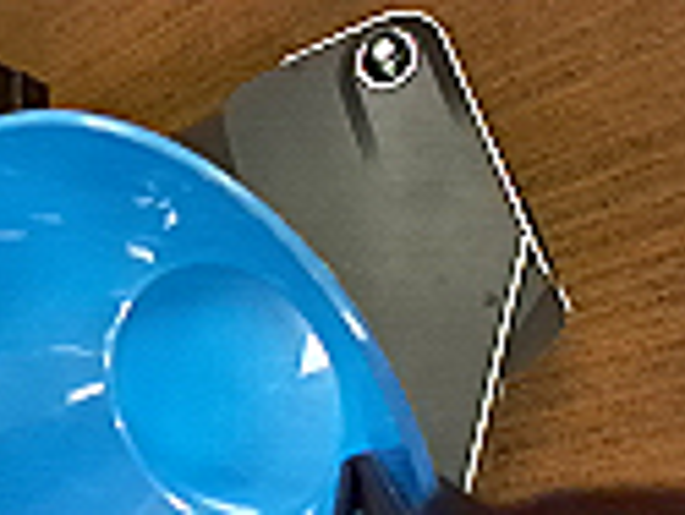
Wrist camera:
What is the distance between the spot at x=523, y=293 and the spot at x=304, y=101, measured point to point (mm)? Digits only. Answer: 267
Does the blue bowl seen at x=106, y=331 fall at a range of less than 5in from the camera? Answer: No
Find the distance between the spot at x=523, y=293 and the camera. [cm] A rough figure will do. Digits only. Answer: 40
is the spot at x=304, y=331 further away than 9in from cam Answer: No
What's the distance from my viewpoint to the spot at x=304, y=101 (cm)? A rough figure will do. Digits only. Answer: 48
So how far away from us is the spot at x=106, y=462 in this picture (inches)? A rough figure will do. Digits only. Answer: 7
